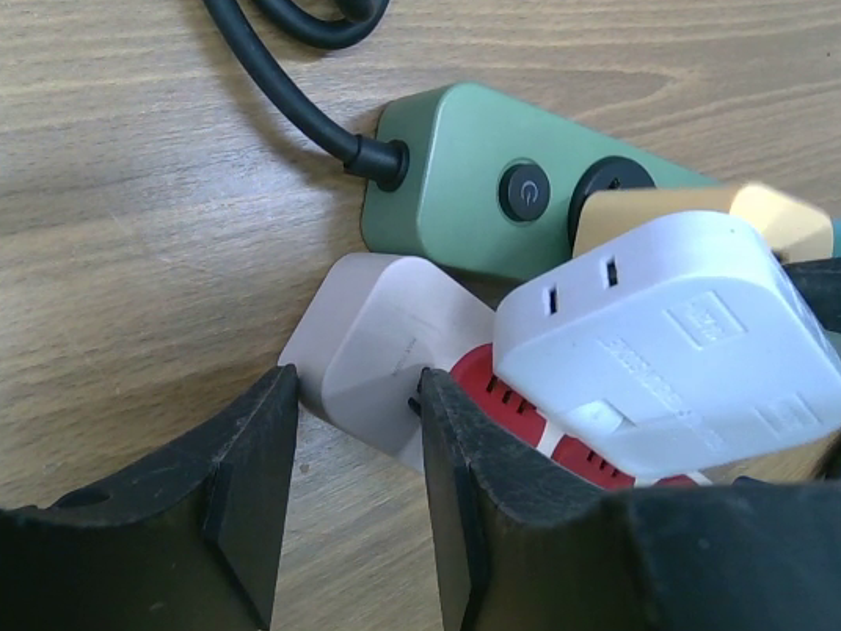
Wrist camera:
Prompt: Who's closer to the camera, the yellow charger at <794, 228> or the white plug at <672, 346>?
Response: The white plug is closest.

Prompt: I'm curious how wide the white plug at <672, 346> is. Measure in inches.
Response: Looks like 2.1 inches.

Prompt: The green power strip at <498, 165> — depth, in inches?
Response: Estimated at 6.1 inches.

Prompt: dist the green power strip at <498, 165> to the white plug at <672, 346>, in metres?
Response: roughly 0.065 metres

